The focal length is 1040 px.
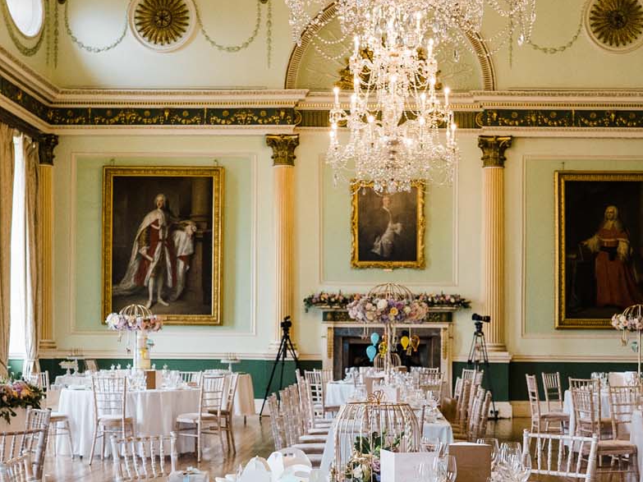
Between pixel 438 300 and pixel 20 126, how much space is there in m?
6.69

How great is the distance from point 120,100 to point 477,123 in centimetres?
556

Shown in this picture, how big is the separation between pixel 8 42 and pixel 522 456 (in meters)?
12.6

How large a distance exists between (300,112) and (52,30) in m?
4.00

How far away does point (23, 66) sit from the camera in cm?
1494

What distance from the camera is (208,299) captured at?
16.3 meters

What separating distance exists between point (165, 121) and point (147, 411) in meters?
6.70

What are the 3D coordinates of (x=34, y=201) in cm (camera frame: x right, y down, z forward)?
(-429, -56, 1590)

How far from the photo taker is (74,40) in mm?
16708

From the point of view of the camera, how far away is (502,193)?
16.1 m

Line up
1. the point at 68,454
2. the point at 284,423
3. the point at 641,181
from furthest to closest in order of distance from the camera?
the point at 641,181 → the point at 68,454 → the point at 284,423

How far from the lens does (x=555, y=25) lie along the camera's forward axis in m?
16.3

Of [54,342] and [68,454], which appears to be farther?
[54,342]

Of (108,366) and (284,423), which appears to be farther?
(108,366)

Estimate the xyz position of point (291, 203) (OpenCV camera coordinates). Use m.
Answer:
(-0.45, -0.56, 16.34)

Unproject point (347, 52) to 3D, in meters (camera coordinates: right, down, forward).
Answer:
(0.43, -2.98, 16.94)

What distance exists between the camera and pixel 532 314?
52.5 ft

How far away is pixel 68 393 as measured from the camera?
1150 centimetres

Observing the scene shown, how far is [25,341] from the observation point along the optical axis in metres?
15.5

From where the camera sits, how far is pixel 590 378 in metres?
14.5

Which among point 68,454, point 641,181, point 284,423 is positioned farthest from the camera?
point 641,181

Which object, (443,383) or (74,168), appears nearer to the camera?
(443,383)

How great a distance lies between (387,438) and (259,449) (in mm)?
7988
